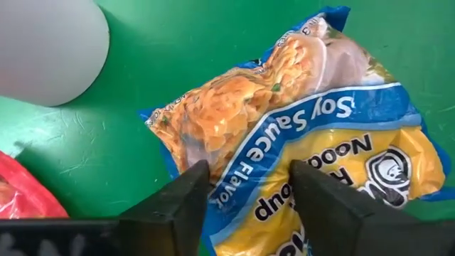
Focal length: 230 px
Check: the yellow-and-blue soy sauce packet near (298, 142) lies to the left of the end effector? no
